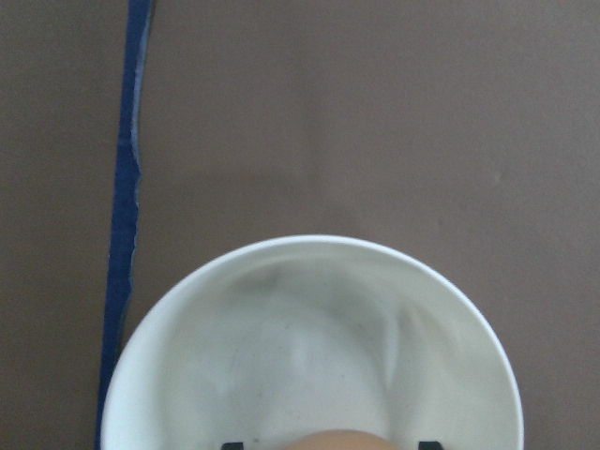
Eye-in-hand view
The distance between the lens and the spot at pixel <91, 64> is 16.3 centimeters.
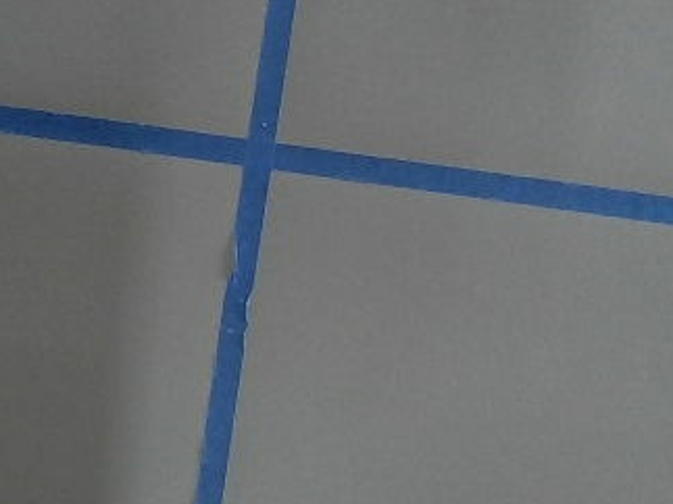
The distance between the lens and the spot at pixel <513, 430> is 36.6 centimeters.
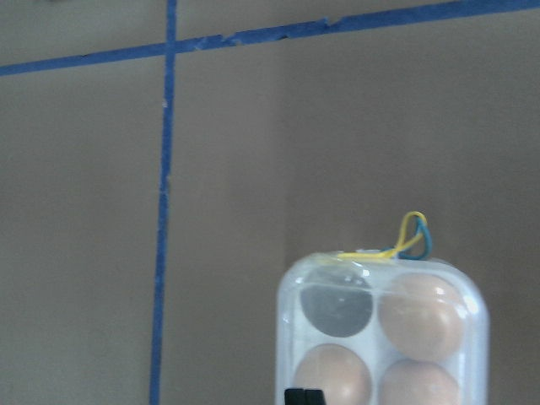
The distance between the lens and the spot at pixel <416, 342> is 21.1 centimeters.
